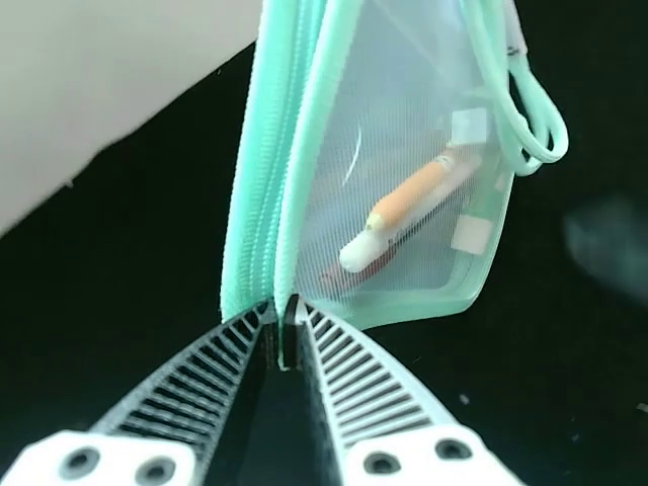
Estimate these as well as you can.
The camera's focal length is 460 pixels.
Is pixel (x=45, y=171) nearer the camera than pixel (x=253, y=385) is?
no

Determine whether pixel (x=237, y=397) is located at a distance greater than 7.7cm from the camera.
yes

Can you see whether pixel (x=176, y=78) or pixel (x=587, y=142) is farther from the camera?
pixel (x=176, y=78)

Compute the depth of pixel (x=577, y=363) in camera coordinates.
26.4cm

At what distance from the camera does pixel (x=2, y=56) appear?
33.3cm

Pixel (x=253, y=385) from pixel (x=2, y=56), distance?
35.3cm

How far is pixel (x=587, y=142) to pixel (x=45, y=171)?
44.4cm

